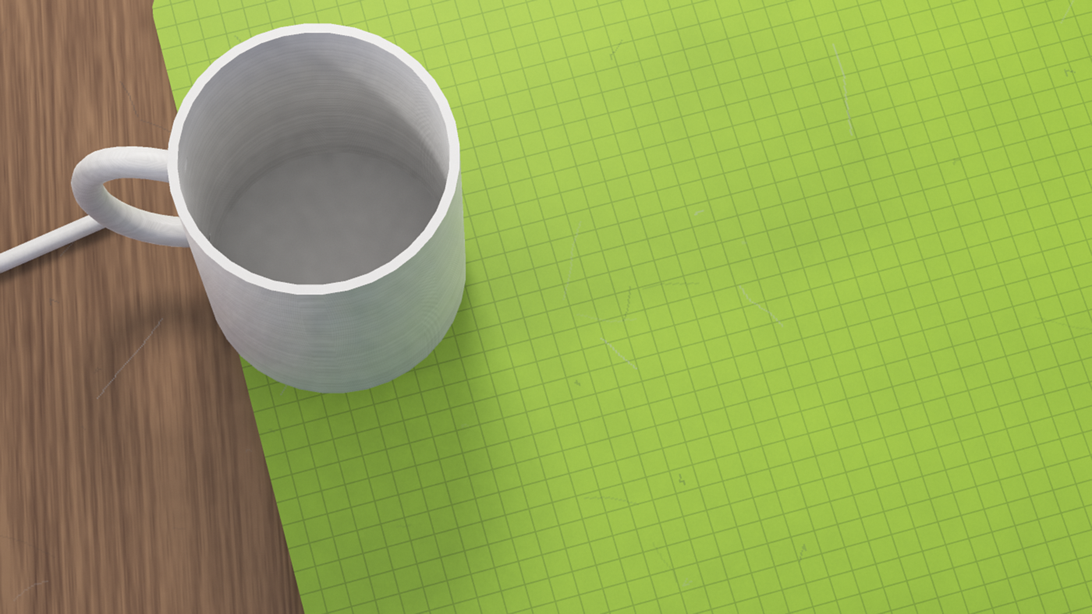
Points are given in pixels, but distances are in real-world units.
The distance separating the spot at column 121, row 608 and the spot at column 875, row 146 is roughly 30 cm.
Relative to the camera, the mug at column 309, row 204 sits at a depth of 87 cm.
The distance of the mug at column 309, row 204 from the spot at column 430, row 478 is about 10 cm.
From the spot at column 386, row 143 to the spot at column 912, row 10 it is 19 cm.
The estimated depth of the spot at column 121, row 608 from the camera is 83 cm.
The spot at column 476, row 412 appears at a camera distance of 85 cm.
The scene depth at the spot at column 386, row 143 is 86 cm.
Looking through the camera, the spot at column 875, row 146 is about 88 cm away.
